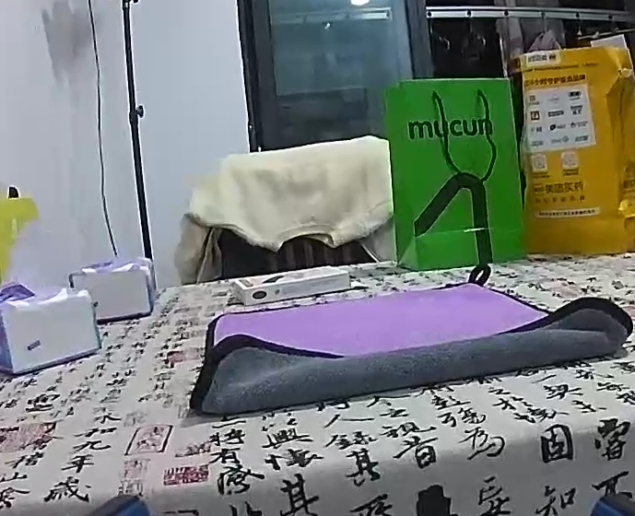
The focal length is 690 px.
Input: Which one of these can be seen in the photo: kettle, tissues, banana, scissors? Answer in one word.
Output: Tissues
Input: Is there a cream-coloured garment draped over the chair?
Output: Yes, there is.
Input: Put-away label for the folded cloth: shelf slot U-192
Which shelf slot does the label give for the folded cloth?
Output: Slot U-192
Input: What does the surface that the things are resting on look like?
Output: It is a table covered with a pale cloth printed with black Chinese calligraphy and red seal marks.
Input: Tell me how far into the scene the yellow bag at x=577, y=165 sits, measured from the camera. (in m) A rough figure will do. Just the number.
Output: 0.95
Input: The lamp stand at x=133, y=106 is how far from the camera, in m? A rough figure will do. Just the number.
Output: 2.08
